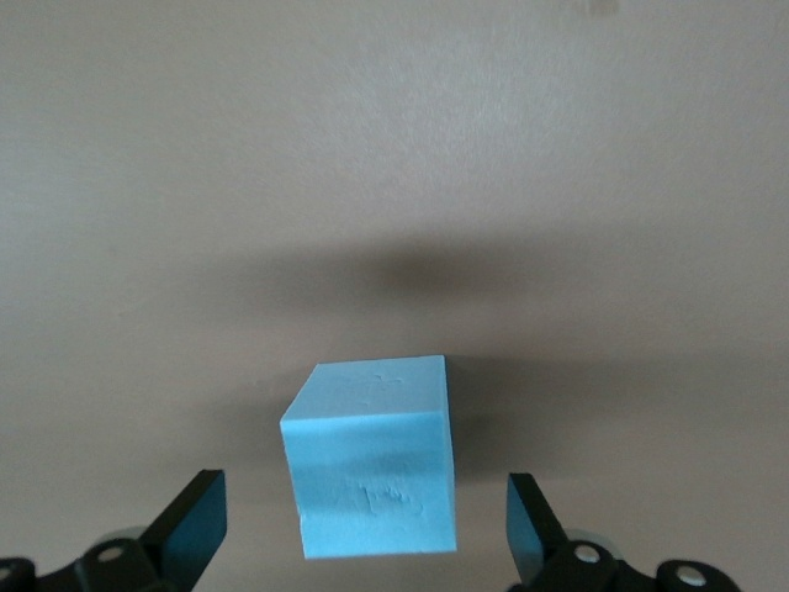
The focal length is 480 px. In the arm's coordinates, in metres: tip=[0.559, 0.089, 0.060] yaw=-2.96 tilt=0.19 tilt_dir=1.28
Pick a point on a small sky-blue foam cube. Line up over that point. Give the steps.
Small sky-blue foam cube: pixel (374, 459)
Going straight down, the gripper lands at: (371, 467)
Offset right in the picture: about 0.001 m
Offset up in the picture: about 0.004 m
Picture right, in the arm's axes = (cos(yaw), sin(yaw)) = (cos(-2.96), sin(-2.96)) = (-0.984, -0.181)
Picture up, in the arm's axes = (-sin(yaw), cos(yaw)) = (0.181, -0.984)
Move = offset right * picture right + offset up * picture up = 0.001 * (-0.984, -0.181) + 0.004 * (0.181, -0.984) = (0.000, -0.004) m
Target = tip + move = (0.559, 0.089) + (0.000, -0.004) = (0.559, 0.085) m
Distance to move = sqrt(0.000^2 + (-0.004)^2) = 0.004 m
Already lined up (within 0.02 m)? 0.004 < 0.02, so yes
